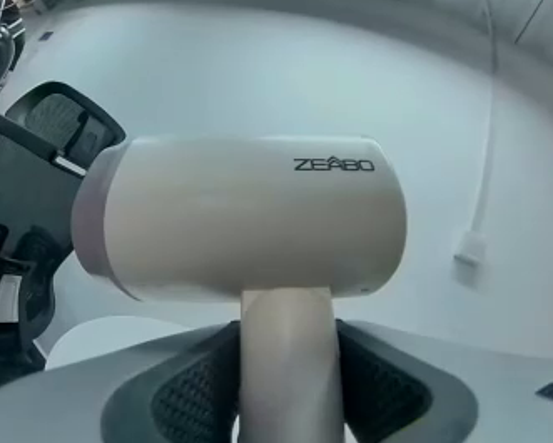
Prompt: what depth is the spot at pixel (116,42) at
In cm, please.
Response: The depth of the spot at pixel (116,42) is 129.2 centimeters.

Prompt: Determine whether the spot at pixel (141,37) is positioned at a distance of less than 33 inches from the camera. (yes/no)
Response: No.

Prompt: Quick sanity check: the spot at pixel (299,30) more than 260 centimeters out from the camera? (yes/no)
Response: No.

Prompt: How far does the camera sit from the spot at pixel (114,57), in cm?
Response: The spot at pixel (114,57) has a depth from the camera of 124.1 centimeters.

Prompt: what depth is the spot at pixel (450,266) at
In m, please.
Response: In camera coordinates, the spot at pixel (450,266) has a depth of 0.723 meters.

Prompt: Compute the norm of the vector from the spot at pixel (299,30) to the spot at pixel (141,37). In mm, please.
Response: The 3D distance between the spot at pixel (299,30) and the spot at pixel (141,37) comes to 1024 millimeters.

